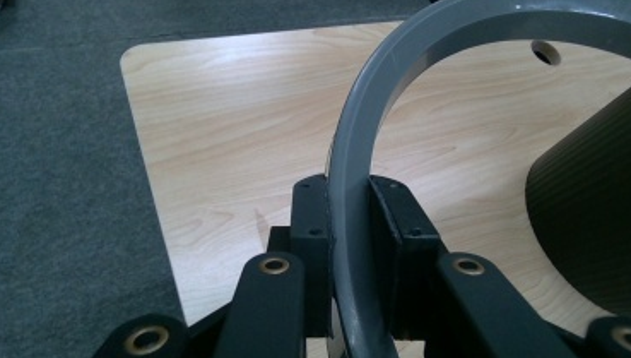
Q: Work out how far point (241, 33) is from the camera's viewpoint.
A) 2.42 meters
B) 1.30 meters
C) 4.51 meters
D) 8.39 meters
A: B) 1.30 meters
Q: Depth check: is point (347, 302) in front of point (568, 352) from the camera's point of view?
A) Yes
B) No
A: B) No
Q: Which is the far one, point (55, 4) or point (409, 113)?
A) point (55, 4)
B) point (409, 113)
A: A) point (55, 4)
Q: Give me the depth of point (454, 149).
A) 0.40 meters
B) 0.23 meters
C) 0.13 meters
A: A) 0.40 meters
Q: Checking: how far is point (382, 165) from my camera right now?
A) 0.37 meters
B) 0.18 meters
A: A) 0.37 meters
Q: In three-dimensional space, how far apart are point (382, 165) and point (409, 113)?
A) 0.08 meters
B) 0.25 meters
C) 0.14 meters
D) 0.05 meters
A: A) 0.08 meters
